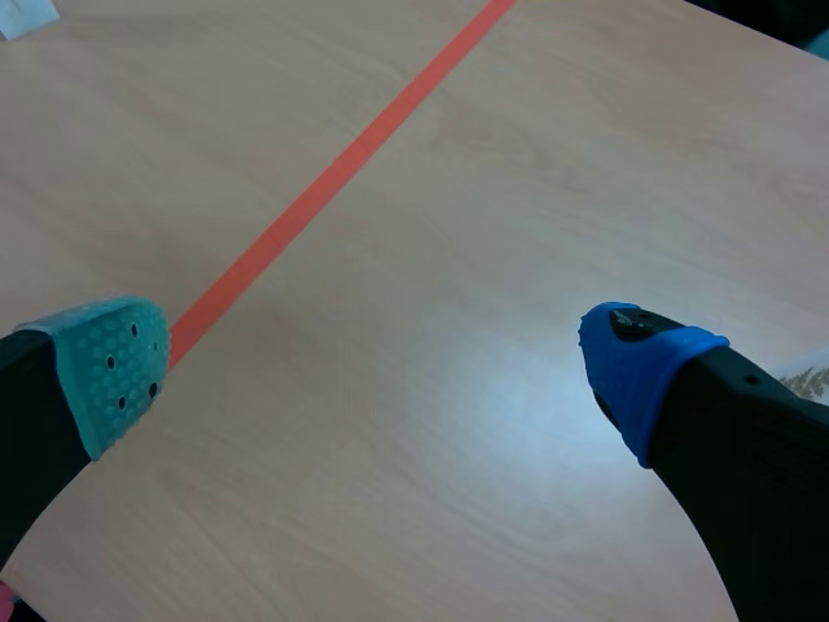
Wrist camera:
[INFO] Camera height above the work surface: 30.2 cm
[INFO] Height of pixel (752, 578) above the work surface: 22.4 cm
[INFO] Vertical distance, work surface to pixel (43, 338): 22.5 cm
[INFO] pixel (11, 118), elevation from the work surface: 0.0 cm
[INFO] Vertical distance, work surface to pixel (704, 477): 22.1 cm
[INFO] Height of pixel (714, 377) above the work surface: 23.1 cm
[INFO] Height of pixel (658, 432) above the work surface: 21.3 cm
